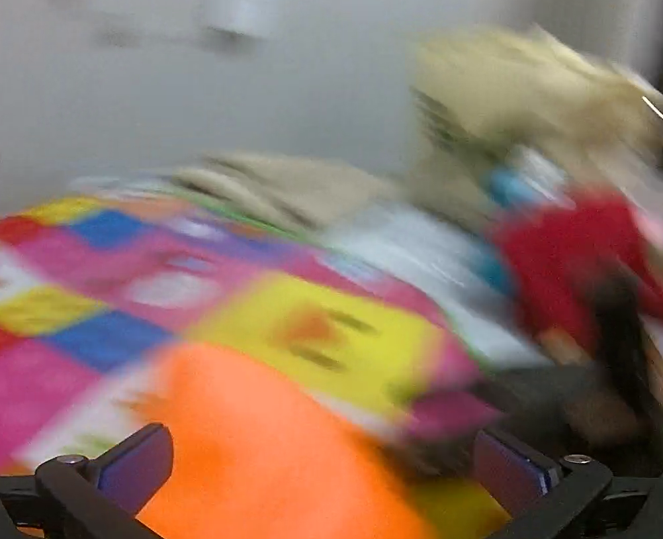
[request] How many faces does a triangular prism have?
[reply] Five
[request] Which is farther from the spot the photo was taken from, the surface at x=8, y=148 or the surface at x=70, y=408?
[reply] surface at x=8, y=148
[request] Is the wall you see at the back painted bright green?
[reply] No, the wall is grey
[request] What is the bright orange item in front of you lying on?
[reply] The colorful patterned fabric
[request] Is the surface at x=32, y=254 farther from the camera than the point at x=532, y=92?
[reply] Nope
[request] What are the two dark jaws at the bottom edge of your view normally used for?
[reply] Gripping and picking up objects
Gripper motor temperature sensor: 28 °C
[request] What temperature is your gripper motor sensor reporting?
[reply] 28 °C
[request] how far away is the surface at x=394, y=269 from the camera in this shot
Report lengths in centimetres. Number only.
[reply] 66
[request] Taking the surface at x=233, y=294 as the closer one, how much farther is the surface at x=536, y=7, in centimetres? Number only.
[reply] 149
